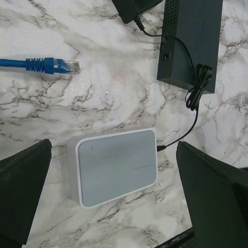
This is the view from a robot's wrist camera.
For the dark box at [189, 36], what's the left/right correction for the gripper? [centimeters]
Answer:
Roughly 9.5 centimeters to the right.
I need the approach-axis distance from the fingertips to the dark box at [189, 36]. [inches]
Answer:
About 7.2 inches, forward only.
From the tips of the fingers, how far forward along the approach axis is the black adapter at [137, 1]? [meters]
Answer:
Close to 0.162 meters.
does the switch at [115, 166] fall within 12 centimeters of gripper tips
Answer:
Yes
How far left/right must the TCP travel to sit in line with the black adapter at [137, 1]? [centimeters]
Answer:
I'd say 2.3 centimeters to the right.
